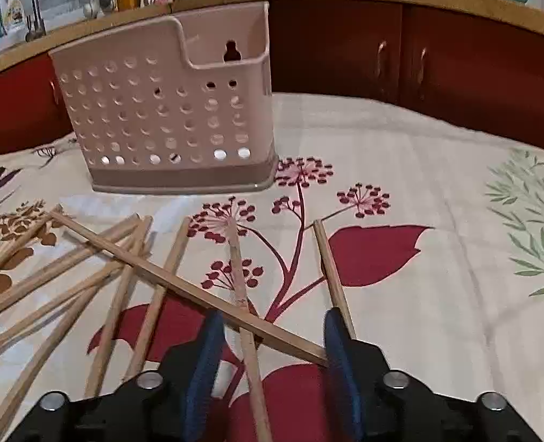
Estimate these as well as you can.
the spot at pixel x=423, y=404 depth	6.5 cm
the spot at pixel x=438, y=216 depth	22.9 cm
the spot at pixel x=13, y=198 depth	31.2 cm
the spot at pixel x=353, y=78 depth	60.8 cm
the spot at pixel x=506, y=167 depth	28.5 cm
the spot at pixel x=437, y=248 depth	20.3 cm
